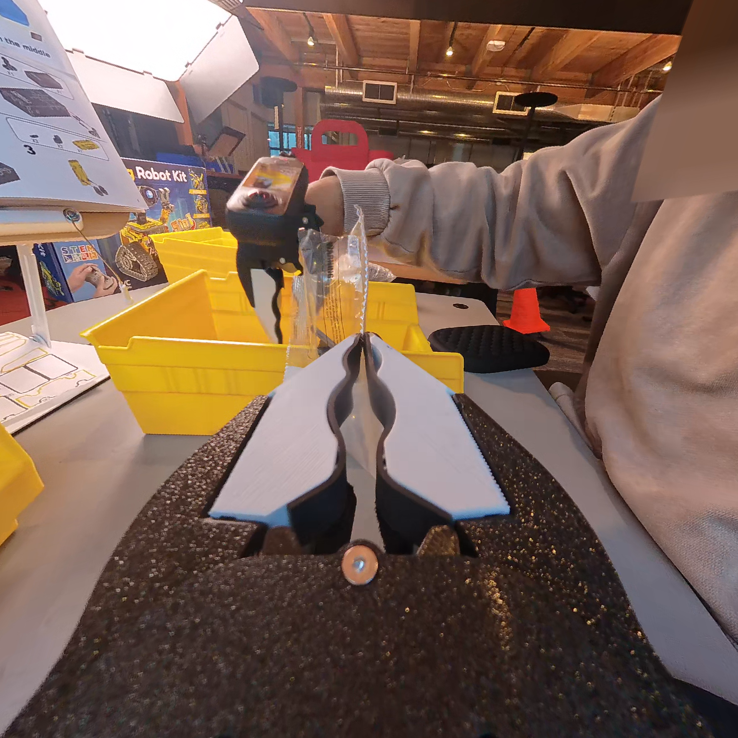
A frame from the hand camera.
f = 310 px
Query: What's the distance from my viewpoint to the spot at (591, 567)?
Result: 5.6 cm
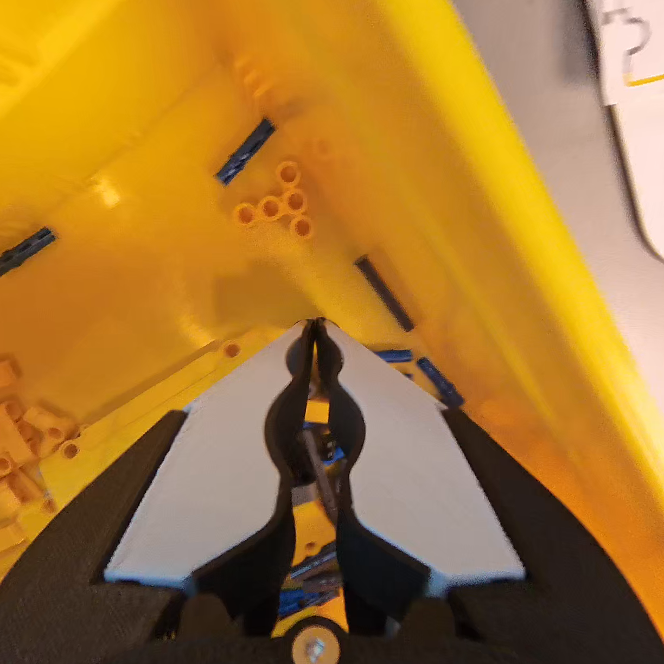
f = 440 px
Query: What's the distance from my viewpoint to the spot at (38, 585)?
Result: 5.8 cm
